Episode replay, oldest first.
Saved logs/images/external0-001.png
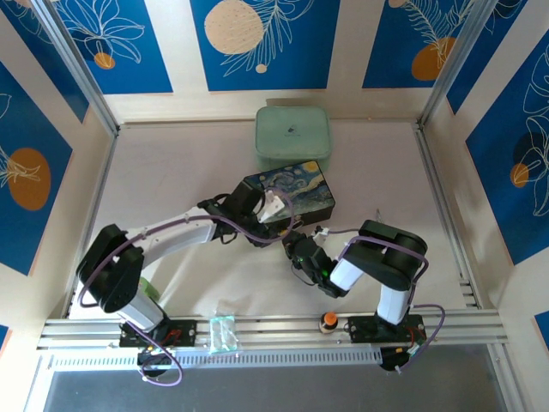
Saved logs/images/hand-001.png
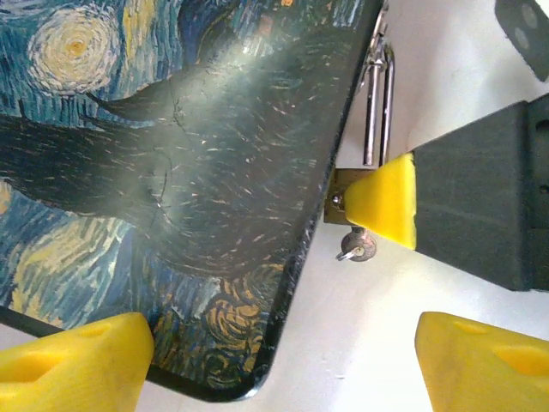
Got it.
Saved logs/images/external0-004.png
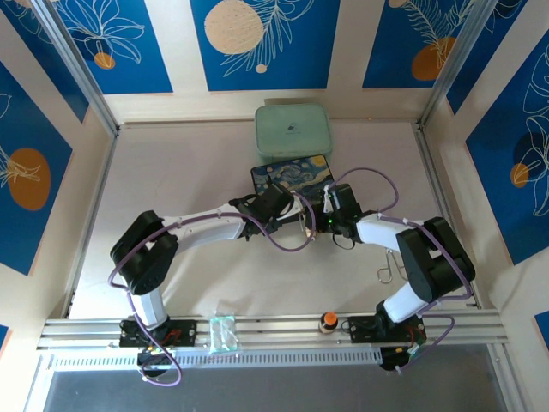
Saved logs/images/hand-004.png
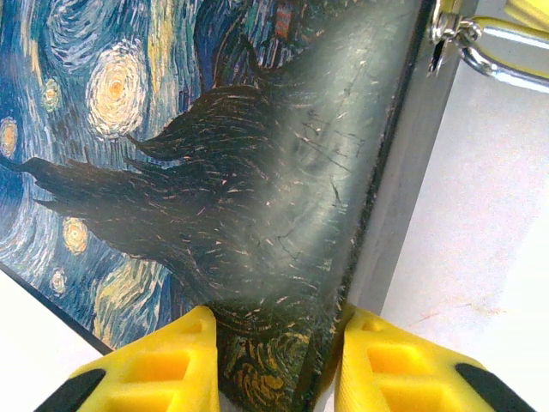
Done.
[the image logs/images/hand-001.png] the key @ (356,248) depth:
7 in
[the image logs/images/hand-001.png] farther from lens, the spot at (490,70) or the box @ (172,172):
The spot at (490,70)
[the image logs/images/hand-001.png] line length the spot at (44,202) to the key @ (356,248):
5 in
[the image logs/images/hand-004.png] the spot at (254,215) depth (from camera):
3 in
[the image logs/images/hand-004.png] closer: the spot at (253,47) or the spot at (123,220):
The spot at (253,47)
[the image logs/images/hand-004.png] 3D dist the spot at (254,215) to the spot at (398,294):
4 in
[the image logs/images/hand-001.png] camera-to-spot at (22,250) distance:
4 in
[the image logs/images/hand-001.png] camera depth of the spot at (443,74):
7 in
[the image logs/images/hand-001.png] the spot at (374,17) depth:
4 in
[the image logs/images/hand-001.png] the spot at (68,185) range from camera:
4 in
